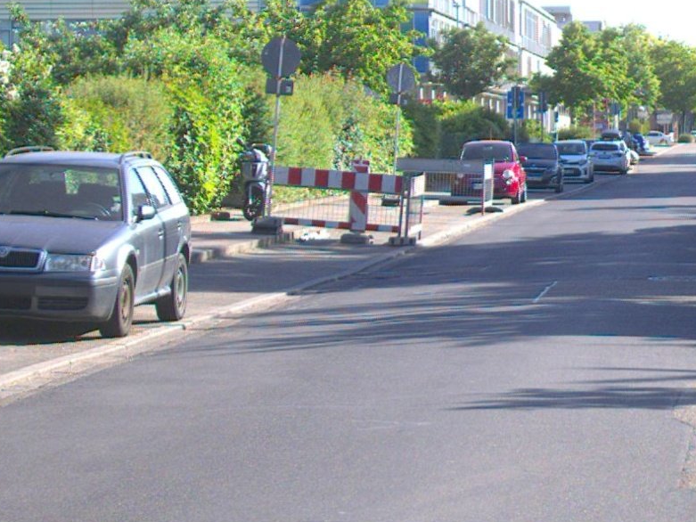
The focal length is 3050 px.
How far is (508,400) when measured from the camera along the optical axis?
17.4 meters

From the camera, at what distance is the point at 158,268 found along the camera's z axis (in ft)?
82.7

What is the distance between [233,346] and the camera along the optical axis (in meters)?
23.4

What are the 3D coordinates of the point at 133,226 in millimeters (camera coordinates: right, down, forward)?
(-1730, -280, 24779)

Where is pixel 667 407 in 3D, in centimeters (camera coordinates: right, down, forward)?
(181, 83, 1729)

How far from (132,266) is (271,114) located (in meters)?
32.8

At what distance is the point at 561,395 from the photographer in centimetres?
1781

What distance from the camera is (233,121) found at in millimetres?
49506

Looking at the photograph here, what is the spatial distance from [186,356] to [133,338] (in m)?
2.44

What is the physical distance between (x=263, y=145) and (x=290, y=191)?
1.71 meters

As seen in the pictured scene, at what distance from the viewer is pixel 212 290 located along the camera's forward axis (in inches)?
1253

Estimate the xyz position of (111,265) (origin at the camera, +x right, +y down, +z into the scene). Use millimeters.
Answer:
(-1853, 38, 24207)

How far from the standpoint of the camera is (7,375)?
20133 millimetres

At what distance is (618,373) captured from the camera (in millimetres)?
19941

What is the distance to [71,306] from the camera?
24.3m
